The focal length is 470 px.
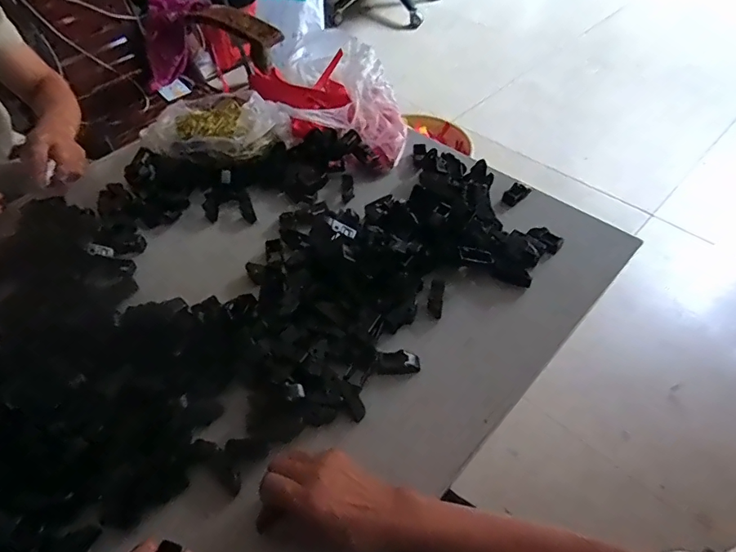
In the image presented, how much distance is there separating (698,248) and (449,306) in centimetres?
115.1

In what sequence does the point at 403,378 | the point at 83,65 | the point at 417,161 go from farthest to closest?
the point at 83,65
the point at 417,161
the point at 403,378

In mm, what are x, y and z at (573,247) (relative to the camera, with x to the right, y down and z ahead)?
(281, -39, 646)

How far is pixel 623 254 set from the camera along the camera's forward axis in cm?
63.5

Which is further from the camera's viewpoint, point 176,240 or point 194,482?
point 176,240

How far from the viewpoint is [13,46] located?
0.86 meters

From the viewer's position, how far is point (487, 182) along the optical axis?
690mm

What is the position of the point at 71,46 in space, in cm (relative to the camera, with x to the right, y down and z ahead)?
(-81.6, -63.1, 129.8)

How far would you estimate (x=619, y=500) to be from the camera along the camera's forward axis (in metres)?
0.93

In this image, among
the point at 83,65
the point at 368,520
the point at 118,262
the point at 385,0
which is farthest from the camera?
the point at 385,0

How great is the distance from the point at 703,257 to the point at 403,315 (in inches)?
47.18

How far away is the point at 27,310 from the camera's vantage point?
596 millimetres

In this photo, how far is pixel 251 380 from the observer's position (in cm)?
52.5

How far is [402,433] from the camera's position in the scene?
50.9cm

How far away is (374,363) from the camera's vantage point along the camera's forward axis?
54.2cm

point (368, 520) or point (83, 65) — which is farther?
point (83, 65)

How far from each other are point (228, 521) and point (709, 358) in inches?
52.71

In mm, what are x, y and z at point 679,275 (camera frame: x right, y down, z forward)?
(888, -1, 1346)

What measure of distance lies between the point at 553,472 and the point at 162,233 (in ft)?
2.86

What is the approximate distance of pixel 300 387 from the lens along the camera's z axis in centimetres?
50.9

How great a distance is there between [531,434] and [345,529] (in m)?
0.72

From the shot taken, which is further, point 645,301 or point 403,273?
point 645,301

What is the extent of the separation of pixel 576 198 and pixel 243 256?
1.21m
